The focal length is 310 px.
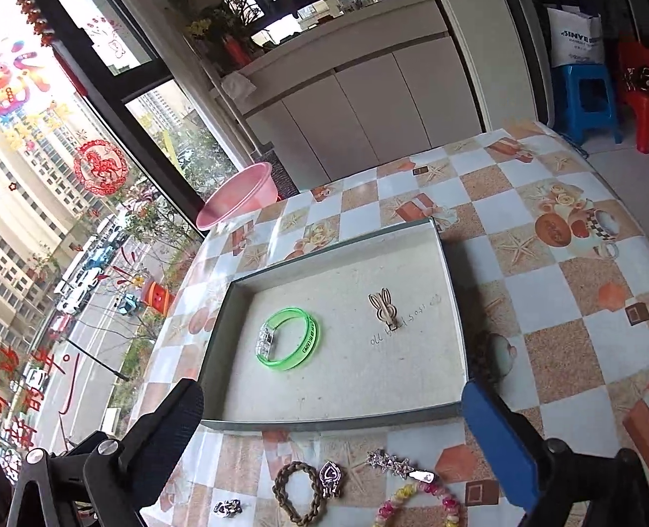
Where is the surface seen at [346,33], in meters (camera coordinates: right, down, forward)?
(0.090, -1.025, 1.071)

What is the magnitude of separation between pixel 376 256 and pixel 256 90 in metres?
1.327

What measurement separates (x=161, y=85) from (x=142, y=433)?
1.731 metres

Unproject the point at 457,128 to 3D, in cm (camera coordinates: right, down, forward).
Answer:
(66.8, -70.4, 135.0)

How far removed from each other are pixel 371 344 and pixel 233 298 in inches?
8.90

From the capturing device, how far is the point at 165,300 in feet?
3.575

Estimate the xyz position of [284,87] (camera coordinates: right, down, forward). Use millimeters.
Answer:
(-194, -858, 1299)

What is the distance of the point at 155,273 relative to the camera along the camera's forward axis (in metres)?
1.095

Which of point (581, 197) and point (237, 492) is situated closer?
point (237, 492)

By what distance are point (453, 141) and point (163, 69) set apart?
5.146ft

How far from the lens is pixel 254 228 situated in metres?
0.595

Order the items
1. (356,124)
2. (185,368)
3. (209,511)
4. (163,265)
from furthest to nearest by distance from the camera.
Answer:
(356,124)
(163,265)
(185,368)
(209,511)

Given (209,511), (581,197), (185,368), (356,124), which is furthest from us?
(356,124)

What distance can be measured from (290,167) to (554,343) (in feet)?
5.257

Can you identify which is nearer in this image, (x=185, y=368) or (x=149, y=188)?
(x=185, y=368)

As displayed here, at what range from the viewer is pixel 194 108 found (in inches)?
55.31

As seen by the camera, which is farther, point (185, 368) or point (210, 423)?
point (185, 368)

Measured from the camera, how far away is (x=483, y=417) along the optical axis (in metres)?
0.082

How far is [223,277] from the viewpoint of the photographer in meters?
0.514

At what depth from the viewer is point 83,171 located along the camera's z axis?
0.839 meters

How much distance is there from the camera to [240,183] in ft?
4.383

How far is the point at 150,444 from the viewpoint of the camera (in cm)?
6.5

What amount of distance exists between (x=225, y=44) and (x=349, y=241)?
1510mm
